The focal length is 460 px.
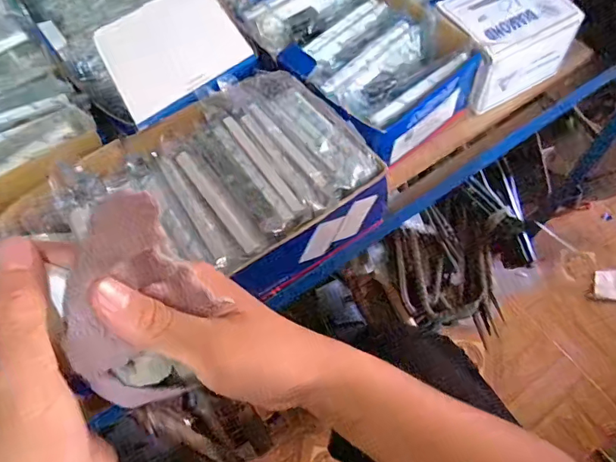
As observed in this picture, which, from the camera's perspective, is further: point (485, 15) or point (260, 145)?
point (485, 15)

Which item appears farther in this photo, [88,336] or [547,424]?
[547,424]

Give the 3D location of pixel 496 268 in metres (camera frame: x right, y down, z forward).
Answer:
(0.402, 0.080, 0.954)

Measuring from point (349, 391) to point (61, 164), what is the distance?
304 mm

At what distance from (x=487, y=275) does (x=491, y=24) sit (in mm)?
623

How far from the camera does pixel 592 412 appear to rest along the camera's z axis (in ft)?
3.289

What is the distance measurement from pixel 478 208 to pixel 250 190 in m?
0.709

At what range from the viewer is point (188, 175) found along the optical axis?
0.397m

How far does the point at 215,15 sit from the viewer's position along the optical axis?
426 millimetres

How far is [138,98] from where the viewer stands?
0.406 meters

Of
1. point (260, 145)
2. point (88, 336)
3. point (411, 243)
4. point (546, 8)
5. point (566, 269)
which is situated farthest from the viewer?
point (566, 269)

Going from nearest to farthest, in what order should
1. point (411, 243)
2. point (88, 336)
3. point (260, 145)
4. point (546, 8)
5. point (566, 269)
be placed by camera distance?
1. point (88, 336)
2. point (260, 145)
3. point (546, 8)
4. point (411, 243)
5. point (566, 269)

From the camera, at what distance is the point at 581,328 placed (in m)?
1.094

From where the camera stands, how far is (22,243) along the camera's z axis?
21.1cm

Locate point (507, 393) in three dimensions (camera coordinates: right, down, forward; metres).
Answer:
(0.460, 0.375, 1.029)

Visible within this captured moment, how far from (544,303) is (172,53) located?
1053mm

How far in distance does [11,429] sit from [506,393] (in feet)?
3.471

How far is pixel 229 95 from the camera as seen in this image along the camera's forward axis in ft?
1.369

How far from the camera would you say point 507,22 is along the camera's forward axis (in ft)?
1.433

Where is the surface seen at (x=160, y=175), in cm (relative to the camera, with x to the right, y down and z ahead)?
(-12.5, -4.7, 39.8)

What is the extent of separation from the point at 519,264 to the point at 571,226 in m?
0.350

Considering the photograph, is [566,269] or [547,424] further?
[566,269]

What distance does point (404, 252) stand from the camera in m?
0.922
